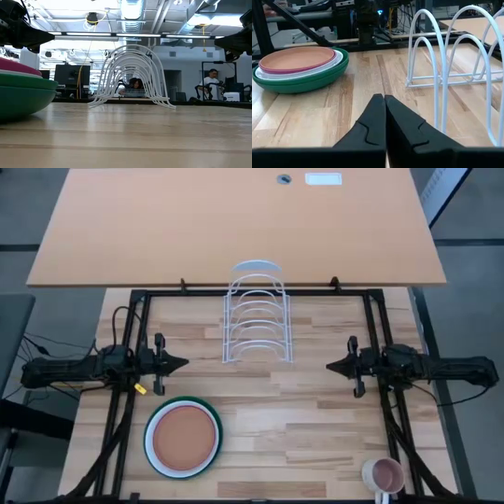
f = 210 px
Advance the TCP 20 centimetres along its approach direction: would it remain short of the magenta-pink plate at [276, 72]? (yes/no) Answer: Yes.
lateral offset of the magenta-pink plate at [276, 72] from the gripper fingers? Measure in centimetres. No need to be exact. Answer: Roughly 22 centimetres left for the magenta-pink plate at [276, 72].
